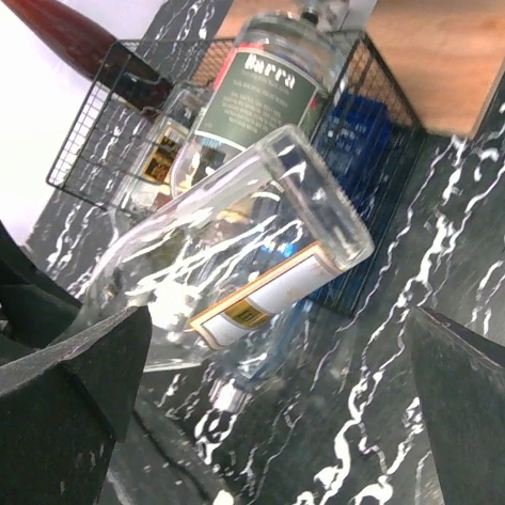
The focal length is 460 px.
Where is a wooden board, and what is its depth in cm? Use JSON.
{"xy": [444, 34], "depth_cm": 46.5}
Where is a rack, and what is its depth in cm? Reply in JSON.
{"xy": [105, 141], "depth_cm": 80.7}
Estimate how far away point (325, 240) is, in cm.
23.3
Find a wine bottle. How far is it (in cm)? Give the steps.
Location: (74, 35)
Endpoints: (68, 64), (98, 24)
Apparent size = sqrt((98 - 68)**2 + (64 - 24)**2) = 50 px
True size ~ 6.9 cm
Distance from the camera = focal length * true size / apparent size = 460 * 6.9 / 50 = 63.5 cm
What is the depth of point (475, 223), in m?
0.401
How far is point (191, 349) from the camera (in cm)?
25.2
